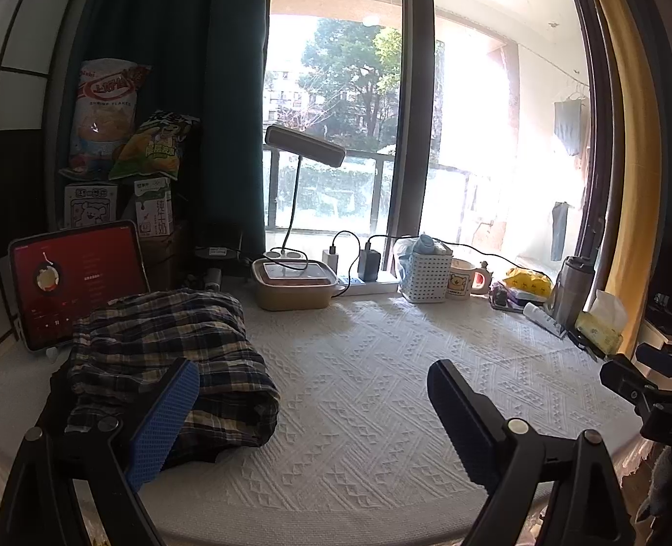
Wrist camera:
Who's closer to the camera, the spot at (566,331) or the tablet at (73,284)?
The tablet at (73,284)
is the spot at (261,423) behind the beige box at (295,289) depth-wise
No
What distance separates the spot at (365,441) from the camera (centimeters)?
Around 29.6 cm
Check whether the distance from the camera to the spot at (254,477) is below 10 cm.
No
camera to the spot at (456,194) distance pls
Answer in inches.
Around 86.7 in
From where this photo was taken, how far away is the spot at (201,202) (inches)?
Around 22.6 in
